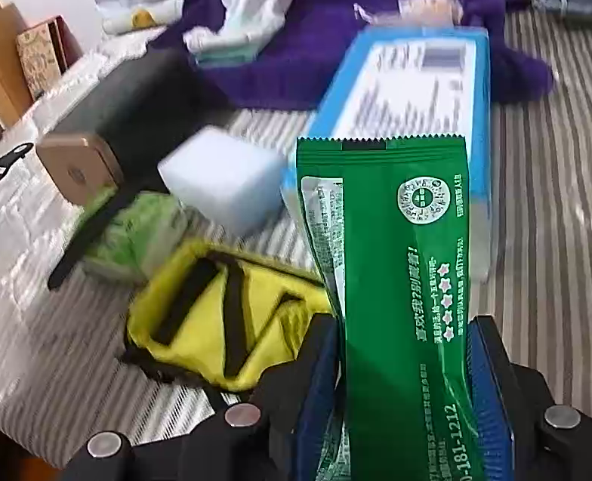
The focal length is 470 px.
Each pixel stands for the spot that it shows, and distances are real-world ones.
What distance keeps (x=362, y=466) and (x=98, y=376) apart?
7.60 inches

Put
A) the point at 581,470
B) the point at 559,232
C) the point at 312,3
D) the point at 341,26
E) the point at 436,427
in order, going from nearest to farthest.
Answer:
the point at 581,470 < the point at 436,427 < the point at 559,232 < the point at 341,26 < the point at 312,3

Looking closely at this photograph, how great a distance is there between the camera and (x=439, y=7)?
38.8 cm

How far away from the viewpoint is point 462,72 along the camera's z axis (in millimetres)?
227

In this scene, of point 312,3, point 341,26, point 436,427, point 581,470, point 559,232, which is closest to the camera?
point 581,470

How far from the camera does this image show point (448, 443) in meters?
0.094

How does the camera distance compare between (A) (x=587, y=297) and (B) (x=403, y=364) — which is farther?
(A) (x=587, y=297)

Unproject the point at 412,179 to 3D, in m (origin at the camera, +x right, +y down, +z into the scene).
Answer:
(0.027, -0.014, 0.106)

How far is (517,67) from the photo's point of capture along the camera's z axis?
10.78 inches

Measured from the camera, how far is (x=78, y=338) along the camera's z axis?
0.262 metres

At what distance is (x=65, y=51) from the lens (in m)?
0.902

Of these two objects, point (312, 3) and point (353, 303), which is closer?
point (353, 303)

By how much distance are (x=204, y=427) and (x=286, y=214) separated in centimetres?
20.8

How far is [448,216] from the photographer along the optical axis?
0.339ft

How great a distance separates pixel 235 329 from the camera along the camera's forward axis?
21.2cm

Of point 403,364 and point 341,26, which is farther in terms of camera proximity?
point 341,26

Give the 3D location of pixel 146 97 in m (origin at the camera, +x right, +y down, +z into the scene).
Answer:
(-0.113, -0.101, 0.319)

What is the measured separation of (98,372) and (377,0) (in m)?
0.427

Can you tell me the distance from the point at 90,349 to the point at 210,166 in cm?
13.3

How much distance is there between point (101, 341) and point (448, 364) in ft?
0.721

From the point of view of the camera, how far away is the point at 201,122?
379 mm

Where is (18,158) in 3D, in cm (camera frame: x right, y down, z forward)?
(-32.6, -8.5, 46.2)

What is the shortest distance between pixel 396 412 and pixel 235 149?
0.711 feet
